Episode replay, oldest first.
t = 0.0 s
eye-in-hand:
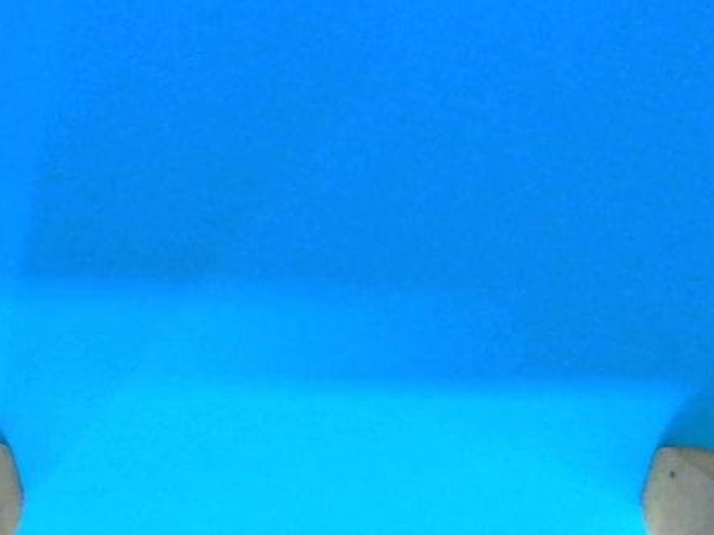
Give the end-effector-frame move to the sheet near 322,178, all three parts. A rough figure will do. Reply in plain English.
Roughly 0 centimeters to the left, 4 centimeters up and 0 centimeters back.
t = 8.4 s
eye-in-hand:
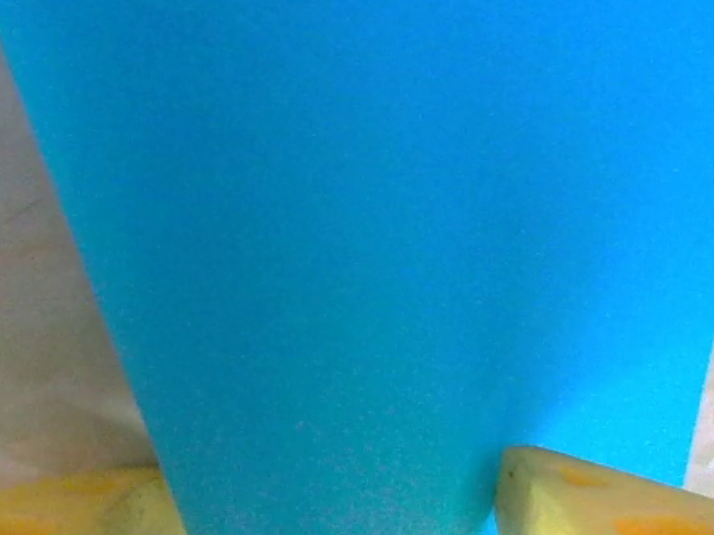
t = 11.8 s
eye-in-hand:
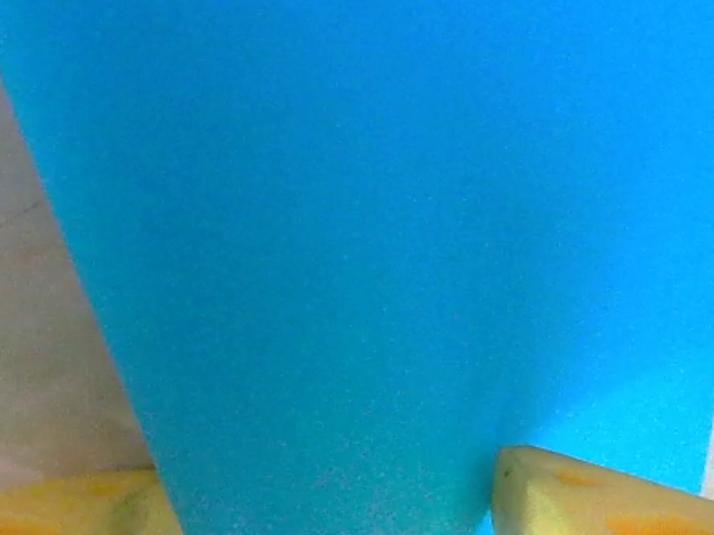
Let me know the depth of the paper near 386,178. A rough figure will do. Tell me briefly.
Approximately 6 centimeters.
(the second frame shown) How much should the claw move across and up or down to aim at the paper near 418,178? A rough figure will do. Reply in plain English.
1 centimeter to the right and 5 centimeters up in the tool frame.
